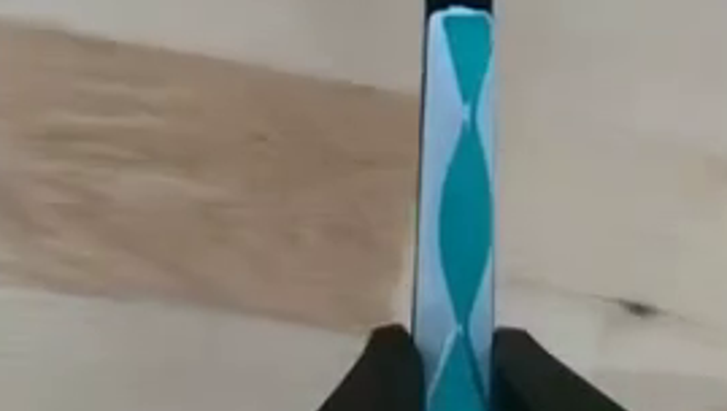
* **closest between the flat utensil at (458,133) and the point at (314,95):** the flat utensil at (458,133)
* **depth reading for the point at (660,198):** 161 millimetres
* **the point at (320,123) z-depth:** 150 millimetres
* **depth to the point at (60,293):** 155 millimetres
